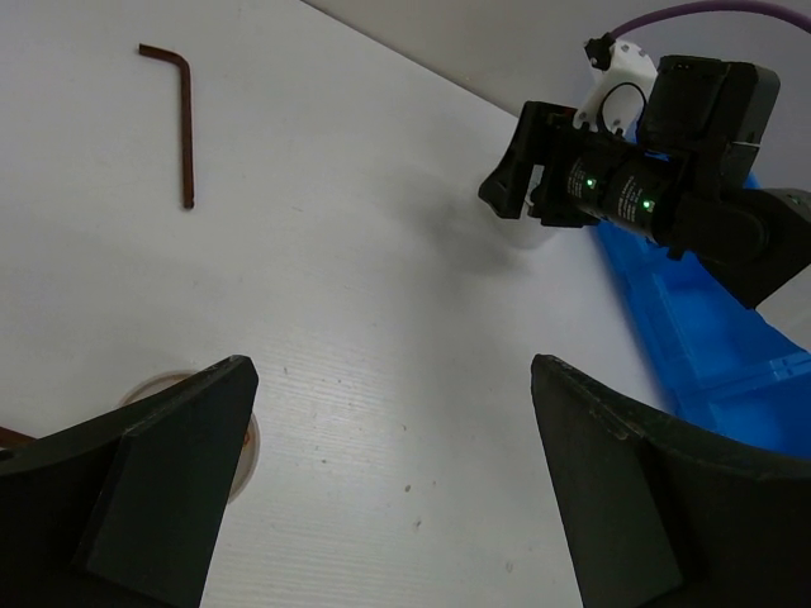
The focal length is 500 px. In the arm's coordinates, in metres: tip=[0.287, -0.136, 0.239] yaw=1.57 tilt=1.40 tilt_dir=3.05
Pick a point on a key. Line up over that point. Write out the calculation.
Key: at (186, 128)
Where the gripper would land: (241, 480)
Offset right in the picture ~ -0.089 m
Offset up in the picture ~ 0.270 m
Picture right, in the arm's axes = (cos(yaw), sin(yaw)) = (cos(1.57), sin(1.57)) = (0.001, 1.000)
Picture up, in the arm's axes = (-sin(yaw), cos(yaw)) = (-1.000, 0.001)
Move = offset right * picture right + offset up * picture up = -0.089 * (0.001, 1.000) + 0.270 * (-1.000, 0.001) = (-0.270, -0.089) m
New position = tip + move = (0.287, -0.136) + (-0.270, -0.089) = (0.017, -0.225) m
Length of the move = sqrt((-0.270)**2 + (-0.089)**2) = 0.284 m
Lined up before moving (within 0.02 m)? 0.284 >= 0.02, so no
